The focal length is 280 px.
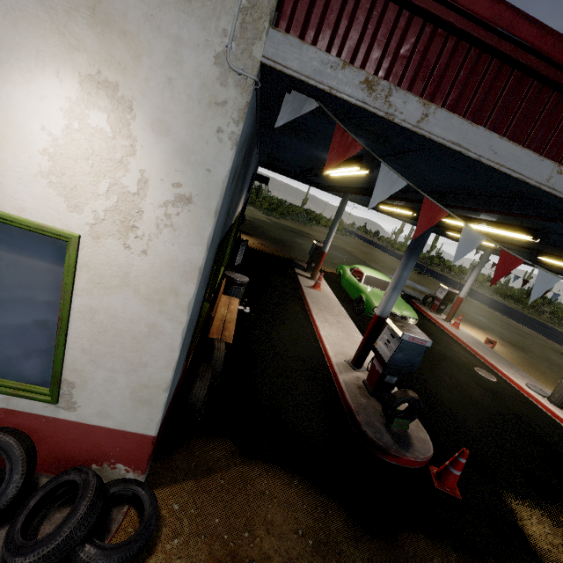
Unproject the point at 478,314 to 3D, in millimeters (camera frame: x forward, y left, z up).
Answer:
(19562, -13724, -2292)

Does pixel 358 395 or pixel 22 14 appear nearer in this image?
pixel 22 14

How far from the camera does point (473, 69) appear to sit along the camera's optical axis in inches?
75.1

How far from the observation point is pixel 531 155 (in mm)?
2105

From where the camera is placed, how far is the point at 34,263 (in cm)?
214

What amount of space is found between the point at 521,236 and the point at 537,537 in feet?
16.7

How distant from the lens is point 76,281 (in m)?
2.16

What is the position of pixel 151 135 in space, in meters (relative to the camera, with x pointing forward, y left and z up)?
(1.87, 0.86, 0.97)

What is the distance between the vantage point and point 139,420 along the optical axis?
2.64 m

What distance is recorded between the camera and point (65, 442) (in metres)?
2.66

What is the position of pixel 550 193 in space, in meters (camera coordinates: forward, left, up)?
(2.23, -2.13, 0.69)

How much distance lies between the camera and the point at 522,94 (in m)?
1.98

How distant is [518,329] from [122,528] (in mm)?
23802

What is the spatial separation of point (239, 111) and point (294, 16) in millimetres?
633

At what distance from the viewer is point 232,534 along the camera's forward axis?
114 inches

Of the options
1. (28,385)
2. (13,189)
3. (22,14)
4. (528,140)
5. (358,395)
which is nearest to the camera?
(22,14)

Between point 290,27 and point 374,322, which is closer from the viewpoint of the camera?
point 290,27

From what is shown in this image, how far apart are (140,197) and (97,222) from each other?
0.37 m

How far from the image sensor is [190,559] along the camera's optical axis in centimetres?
260

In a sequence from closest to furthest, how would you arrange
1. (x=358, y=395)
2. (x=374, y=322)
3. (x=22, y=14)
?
1. (x=22, y=14)
2. (x=358, y=395)
3. (x=374, y=322)

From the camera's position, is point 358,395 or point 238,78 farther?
point 358,395

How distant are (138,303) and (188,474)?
2.35 metres

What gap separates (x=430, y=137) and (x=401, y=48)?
1.94ft
